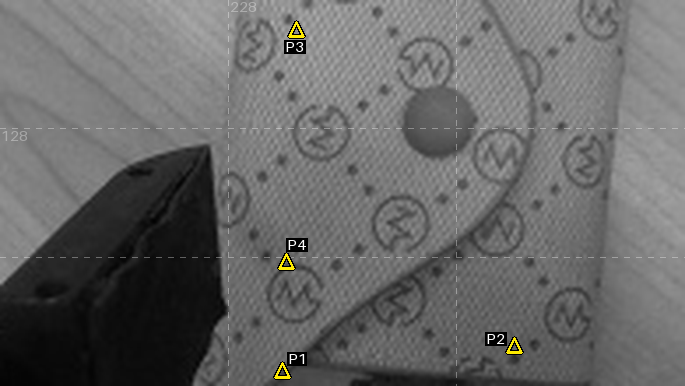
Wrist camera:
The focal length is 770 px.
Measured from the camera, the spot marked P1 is 11 centimeters away.
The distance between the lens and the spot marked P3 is 12 centimeters.
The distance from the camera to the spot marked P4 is 11 centimeters.
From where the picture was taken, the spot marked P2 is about 12 centimeters away.
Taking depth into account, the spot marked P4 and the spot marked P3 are 3 centimeters apart.
